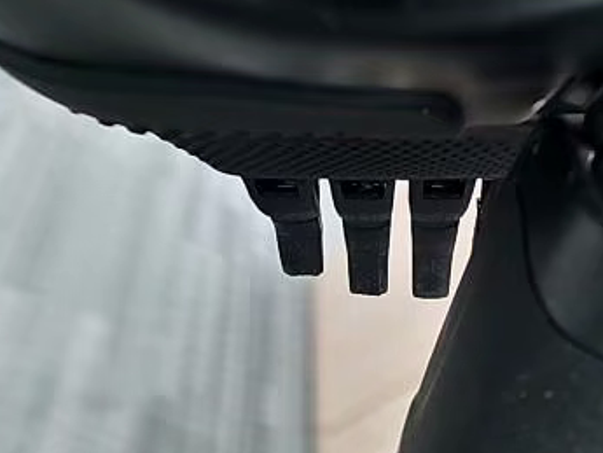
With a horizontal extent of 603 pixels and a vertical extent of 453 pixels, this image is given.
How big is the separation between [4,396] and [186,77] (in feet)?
2.51

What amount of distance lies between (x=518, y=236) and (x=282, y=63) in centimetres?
3.3

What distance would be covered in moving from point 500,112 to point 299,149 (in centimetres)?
3.9

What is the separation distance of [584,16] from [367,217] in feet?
0.30

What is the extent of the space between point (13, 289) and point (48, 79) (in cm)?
81.5

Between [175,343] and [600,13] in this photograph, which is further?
[175,343]

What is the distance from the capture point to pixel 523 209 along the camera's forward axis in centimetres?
5.8

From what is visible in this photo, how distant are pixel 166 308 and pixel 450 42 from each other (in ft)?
2.95

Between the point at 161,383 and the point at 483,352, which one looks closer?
the point at 483,352

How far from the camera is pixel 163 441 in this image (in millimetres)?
776

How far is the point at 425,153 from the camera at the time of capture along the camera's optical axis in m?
0.08

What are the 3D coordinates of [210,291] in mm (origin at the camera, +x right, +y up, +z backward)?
(-154, -116, -978)

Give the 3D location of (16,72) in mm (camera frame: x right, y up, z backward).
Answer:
(-34, 19, -77)

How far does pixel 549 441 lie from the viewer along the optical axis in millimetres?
57

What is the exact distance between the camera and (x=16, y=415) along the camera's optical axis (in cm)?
71.0

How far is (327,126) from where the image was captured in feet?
0.23

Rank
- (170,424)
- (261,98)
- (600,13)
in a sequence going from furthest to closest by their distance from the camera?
(170,424) → (261,98) → (600,13)

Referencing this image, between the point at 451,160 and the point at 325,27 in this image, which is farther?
the point at 451,160

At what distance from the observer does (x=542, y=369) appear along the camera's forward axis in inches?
2.16

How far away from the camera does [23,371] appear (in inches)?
29.30

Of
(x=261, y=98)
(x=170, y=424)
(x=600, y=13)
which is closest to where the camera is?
(x=600, y=13)

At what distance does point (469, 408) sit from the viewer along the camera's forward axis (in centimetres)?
6.3

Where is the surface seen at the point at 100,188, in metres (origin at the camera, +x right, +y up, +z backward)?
(-0.325, 0.060, -0.990)
